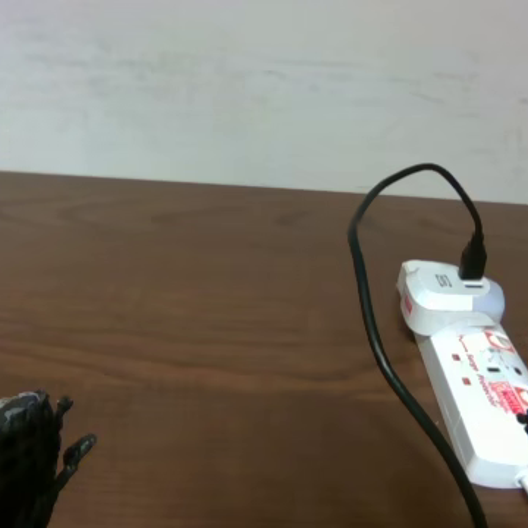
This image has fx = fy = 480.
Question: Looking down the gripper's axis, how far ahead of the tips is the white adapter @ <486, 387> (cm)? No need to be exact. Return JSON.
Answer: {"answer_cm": 18}

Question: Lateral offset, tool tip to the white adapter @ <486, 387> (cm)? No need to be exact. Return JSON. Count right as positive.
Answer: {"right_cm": 13}

